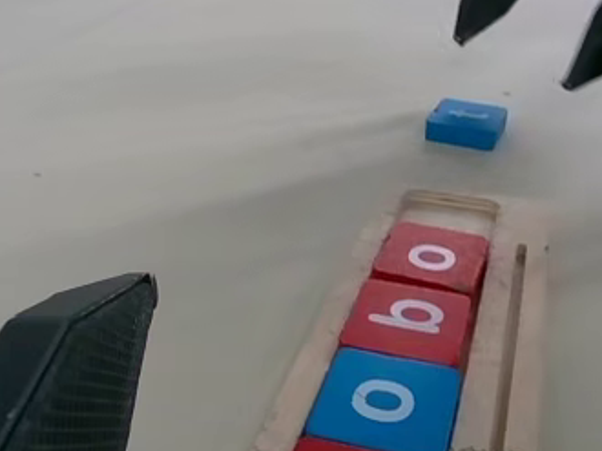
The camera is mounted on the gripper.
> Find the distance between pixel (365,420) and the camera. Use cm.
Roughly 14.9 cm
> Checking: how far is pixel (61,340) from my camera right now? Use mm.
Roughly 72 mm
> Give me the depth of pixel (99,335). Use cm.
Roughly 8.1 cm
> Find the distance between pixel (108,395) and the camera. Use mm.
Roughly 83 mm
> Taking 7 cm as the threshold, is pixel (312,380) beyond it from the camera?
Yes
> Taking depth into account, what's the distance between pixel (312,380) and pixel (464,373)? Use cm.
Roughly 3.6 cm
